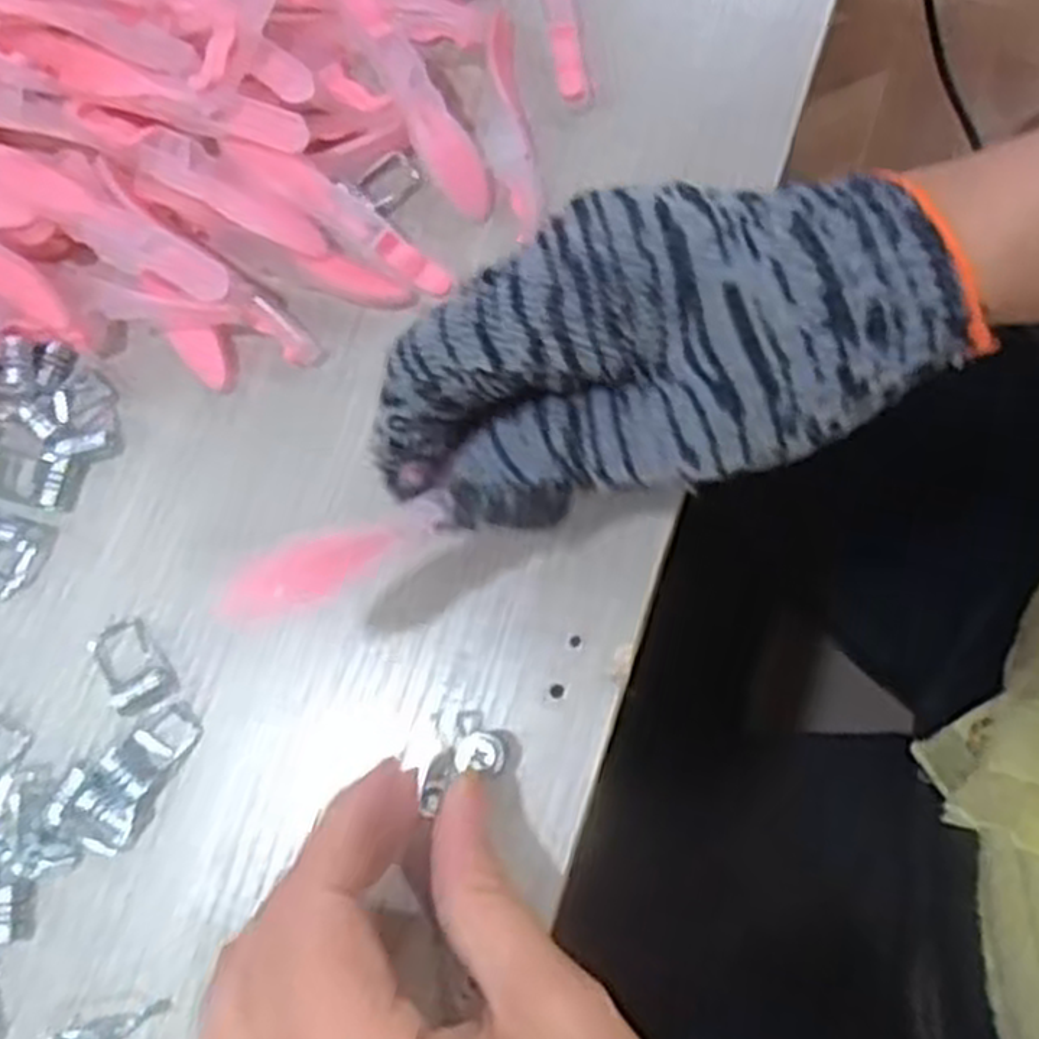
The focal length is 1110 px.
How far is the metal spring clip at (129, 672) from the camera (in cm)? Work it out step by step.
Opposite edges: (113, 623), (152, 707)
True size ≈ 2.4 cm
Size in pixels = √((152 − 113)² + (707 − 623)²) = 93 px
Depth = focal length × true size ÷ size in pixels = 1110 × 2.4 ÷ 93 = 28.6 cm
